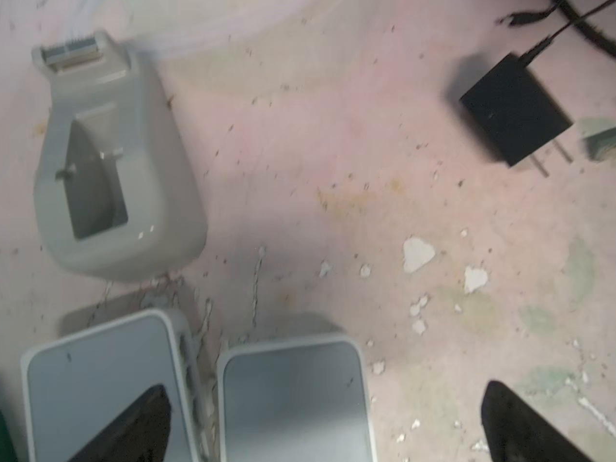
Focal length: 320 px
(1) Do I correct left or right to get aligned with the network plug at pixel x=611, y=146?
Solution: Right.
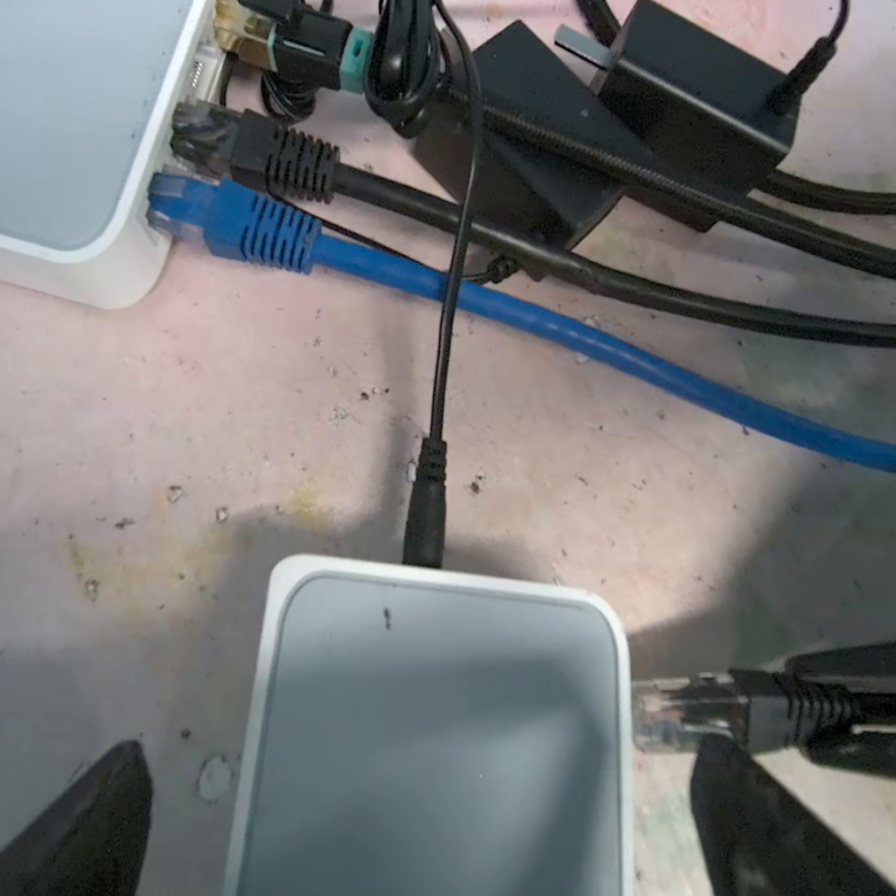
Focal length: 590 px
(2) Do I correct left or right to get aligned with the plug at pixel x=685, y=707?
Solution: Right.
